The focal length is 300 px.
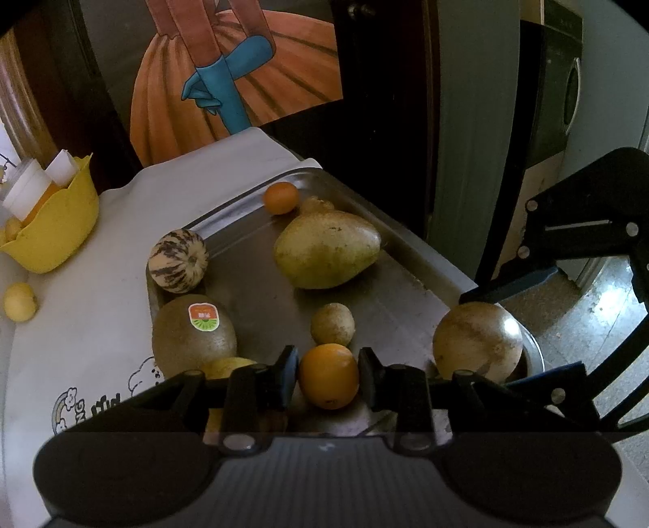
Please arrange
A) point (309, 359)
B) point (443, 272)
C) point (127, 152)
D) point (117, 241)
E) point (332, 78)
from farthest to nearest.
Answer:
1. point (332, 78)
2. point (127, 152)
3. point (117, 241)
4. point (443, 272)
5. point (309, 359)

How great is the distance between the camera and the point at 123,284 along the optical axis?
10.64 inches

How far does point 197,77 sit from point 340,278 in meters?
0.687

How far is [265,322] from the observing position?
0.214 metres

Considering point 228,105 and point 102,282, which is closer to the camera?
point 102,282

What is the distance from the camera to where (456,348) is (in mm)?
136

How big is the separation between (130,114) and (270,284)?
0.657m

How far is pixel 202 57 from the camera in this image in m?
0.524

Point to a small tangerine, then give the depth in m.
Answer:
[280,197], 0.270 m

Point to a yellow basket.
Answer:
[53, 236]

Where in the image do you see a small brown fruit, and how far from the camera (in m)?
[333,323], 0.179 m

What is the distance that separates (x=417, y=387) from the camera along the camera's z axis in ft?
0.307

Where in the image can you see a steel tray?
[405, 285]

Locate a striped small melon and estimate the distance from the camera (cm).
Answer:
(177, 260), 21.7 cm

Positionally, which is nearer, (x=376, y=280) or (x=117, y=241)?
(x=376, y=280)

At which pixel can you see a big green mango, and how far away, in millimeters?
(326,248), 186 millimeters

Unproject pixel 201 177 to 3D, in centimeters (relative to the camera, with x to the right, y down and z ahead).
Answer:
(-18.0, -15.0, 38.9)

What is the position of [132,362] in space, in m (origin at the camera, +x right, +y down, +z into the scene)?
(-0.162, 0.067, 0.206)

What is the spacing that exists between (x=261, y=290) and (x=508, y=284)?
17.6 centimetres

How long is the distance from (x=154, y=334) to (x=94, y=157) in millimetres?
684

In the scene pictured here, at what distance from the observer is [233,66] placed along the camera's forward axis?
1.904 feet

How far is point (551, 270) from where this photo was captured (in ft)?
0.409

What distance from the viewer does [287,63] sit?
2.104 ft
